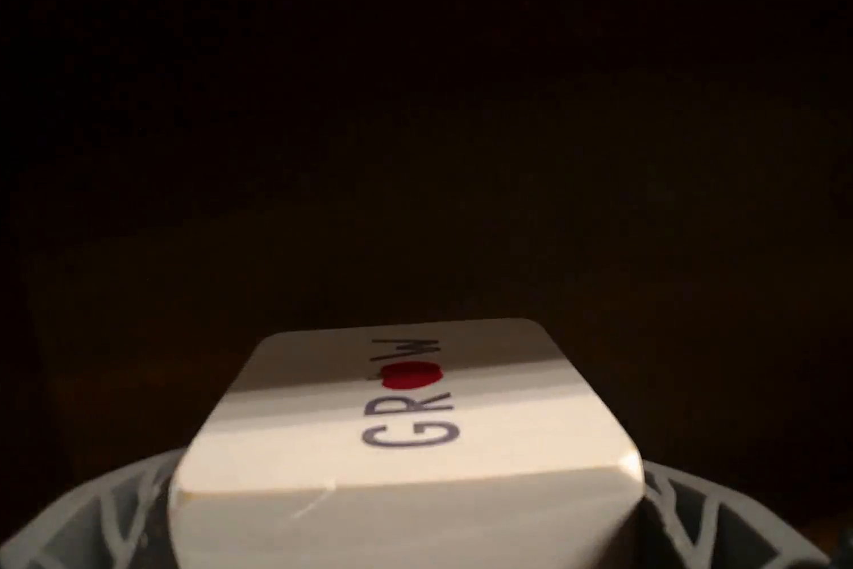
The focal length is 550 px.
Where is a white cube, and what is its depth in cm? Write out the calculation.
Location: (401, 503)
Opposite edges: (179, 563), (630, 535)
Apparent size = sqrt((630 - 179)^2 + (563 - 535)^2) = 452 px
Physical size ≈ 7.0 cm
Distance = focal length * physical size / apparent size = 550 * 7.0 / 452 = 8.5 cm
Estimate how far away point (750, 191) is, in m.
0.323
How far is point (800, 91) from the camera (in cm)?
31.1
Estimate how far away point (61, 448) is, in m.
0.320
